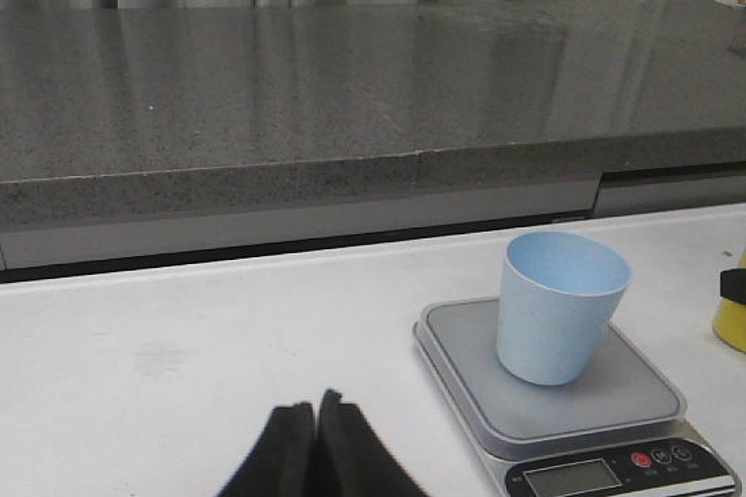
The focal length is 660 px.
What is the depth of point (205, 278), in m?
0.603
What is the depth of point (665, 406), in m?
0.431
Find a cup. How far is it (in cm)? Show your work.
Pixel: (563, 278)
Edges: (513, 374), (582, 236)
Span in the image = √((582 - 513)² + (374 - 236)²) = 154 px
Real span ≈ 10.2 cm
Distance = focal length × real span / span in the image = 660 × 10.2 / 154 = 43.7 cm
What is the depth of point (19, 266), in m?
0.595
